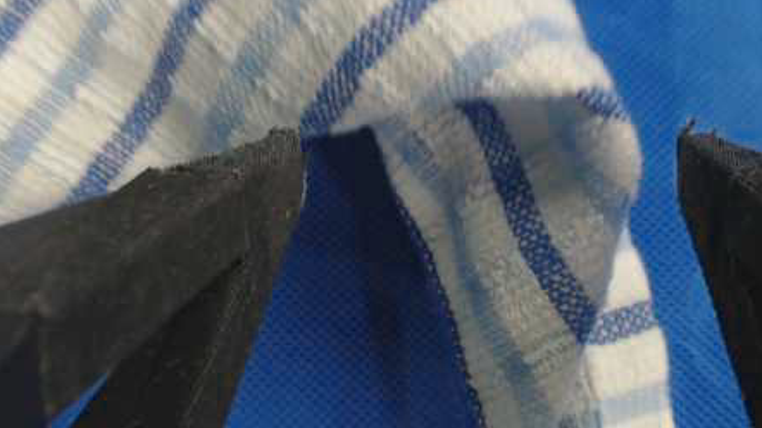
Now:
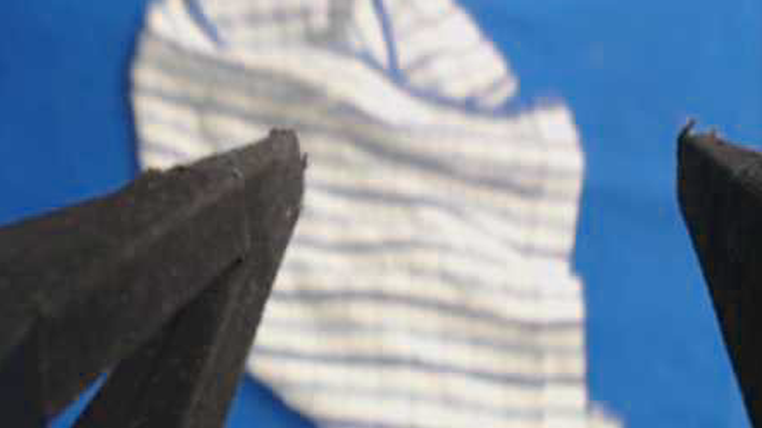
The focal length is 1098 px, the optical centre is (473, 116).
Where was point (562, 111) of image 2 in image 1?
out of view
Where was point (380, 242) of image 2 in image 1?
out of view
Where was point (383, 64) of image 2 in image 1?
out of view
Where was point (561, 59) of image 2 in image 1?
out of view
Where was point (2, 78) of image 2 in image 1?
out of view
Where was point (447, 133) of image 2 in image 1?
out of view
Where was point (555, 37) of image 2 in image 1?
out of view
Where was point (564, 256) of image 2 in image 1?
out of view
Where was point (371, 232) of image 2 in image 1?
out of view
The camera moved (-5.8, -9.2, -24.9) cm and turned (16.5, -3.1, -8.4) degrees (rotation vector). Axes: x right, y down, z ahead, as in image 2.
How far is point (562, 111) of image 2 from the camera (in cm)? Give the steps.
Match in image 1: out of view, so can't triangulate
Estimated depth ≈ 52.9 cm
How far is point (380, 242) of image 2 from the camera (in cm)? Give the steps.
Match in image 1: out of view, so can't triangulate
Estimated depth ≈ 47.9 cm
